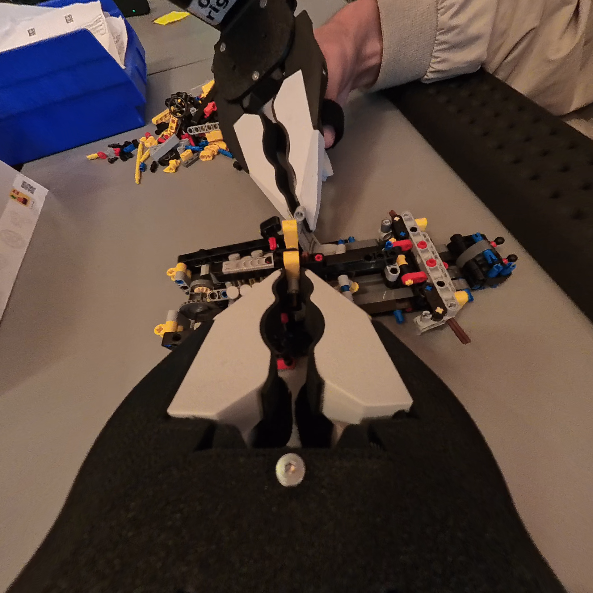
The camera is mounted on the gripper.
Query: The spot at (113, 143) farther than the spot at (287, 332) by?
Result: about 196 mm
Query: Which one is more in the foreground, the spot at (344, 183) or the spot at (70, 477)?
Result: the spot at (70, 477)
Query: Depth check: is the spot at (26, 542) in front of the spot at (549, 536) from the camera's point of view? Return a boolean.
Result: false
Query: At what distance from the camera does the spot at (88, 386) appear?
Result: about 181 mm
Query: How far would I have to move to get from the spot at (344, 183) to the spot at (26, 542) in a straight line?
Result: about 339 mm
